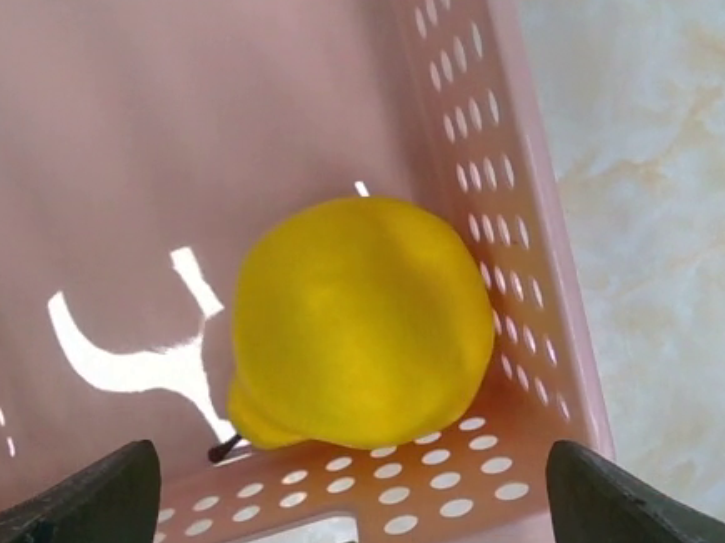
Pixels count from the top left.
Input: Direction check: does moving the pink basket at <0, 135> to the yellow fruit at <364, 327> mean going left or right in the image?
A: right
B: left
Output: A
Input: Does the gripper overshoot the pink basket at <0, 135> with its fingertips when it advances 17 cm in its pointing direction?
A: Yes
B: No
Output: A
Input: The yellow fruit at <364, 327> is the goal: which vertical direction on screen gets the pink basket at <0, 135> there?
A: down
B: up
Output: A
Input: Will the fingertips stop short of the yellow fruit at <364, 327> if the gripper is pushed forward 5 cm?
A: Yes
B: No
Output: B
